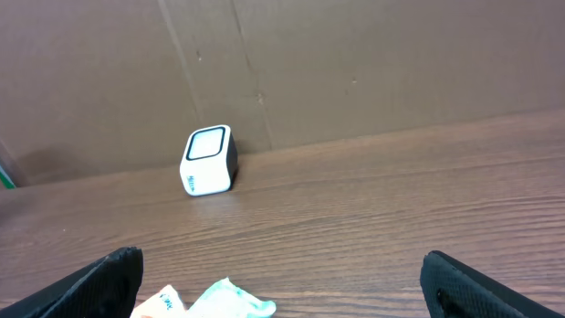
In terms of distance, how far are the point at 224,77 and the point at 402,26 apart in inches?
13.73

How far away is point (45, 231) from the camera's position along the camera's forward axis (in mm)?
562

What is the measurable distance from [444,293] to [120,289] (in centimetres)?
9.2

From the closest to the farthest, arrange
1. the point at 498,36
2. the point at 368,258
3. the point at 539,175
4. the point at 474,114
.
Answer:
the point at 368,258
the point at 539,175
the point at 498,36
the point at 474,114

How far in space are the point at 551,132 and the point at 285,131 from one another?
0.452 metres

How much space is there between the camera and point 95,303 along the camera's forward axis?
0.243 feet

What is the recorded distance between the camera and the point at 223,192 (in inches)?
21.13

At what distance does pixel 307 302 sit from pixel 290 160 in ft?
1.074

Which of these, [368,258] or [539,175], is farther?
[539,175]

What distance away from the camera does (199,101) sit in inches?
25.35

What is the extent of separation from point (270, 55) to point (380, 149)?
10.82 inches

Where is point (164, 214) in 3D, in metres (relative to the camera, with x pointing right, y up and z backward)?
(-0.205, -0.096, -0.515)

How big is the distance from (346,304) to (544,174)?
31.7cm

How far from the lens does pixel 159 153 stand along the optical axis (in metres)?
0.729

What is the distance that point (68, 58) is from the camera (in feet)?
2.157

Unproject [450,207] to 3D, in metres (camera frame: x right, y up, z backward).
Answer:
(0.208, -0.060, -0.365)

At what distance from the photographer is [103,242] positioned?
48.0 centimetres

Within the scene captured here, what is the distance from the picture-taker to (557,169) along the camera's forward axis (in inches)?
15.08

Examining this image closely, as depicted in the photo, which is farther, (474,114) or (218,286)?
(474,114)

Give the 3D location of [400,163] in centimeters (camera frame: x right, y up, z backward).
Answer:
(19.4, -0.7, -48.7)

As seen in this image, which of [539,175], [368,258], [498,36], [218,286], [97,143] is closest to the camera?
[218,286]

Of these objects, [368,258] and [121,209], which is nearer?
[368,258]

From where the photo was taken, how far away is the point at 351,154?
1.814ft
